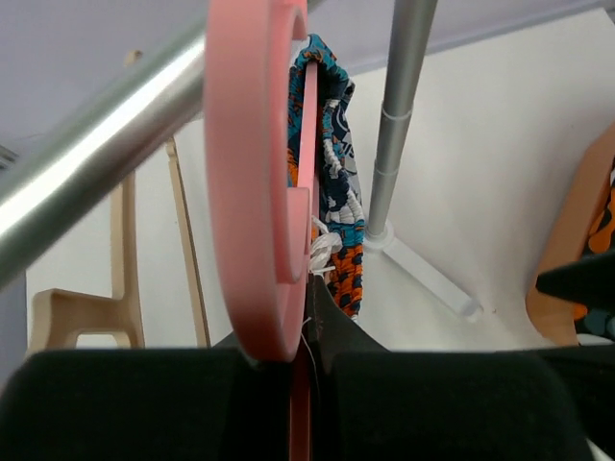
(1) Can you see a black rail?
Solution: no
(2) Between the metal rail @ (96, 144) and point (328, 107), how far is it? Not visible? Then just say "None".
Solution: 15.2 cm
